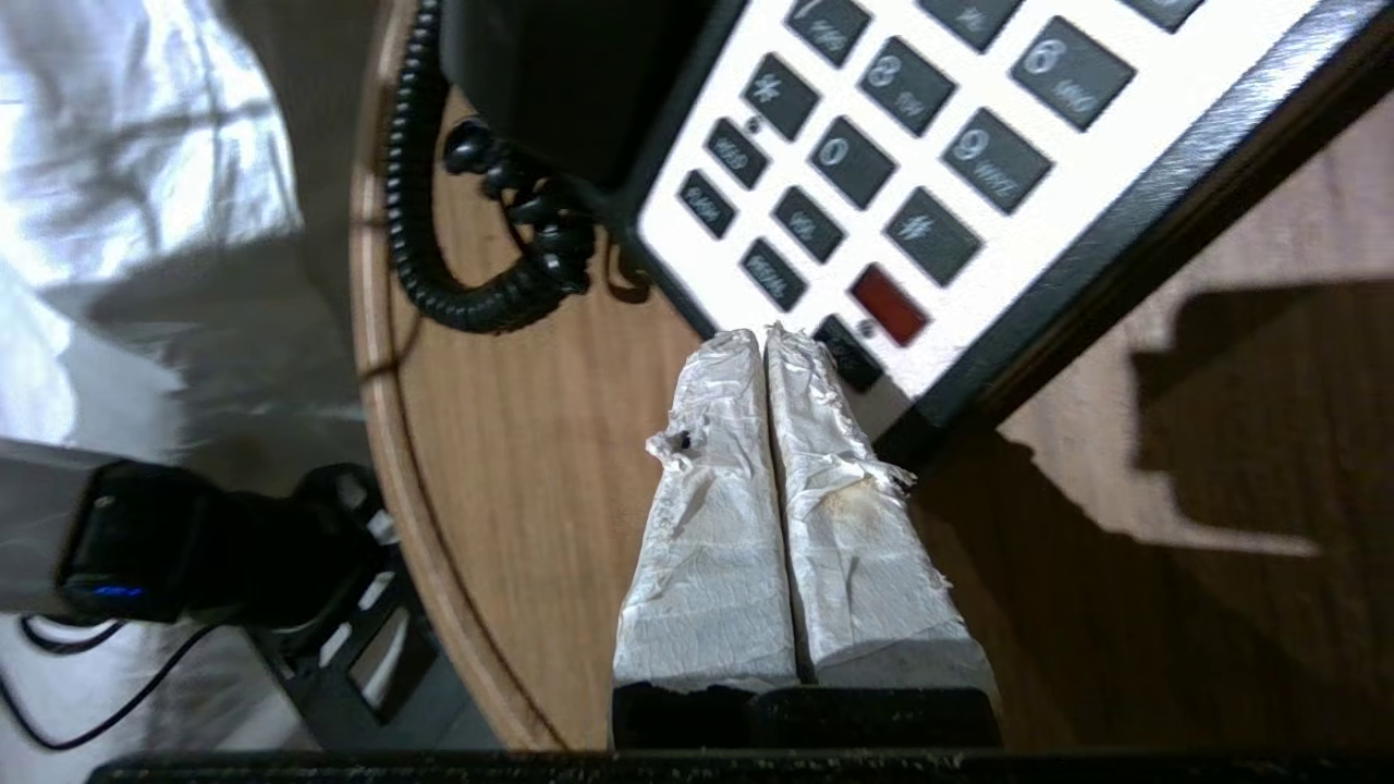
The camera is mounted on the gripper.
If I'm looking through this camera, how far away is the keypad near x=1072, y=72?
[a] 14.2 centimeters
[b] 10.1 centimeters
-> b
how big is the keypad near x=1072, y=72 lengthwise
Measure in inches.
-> 0.6 inches
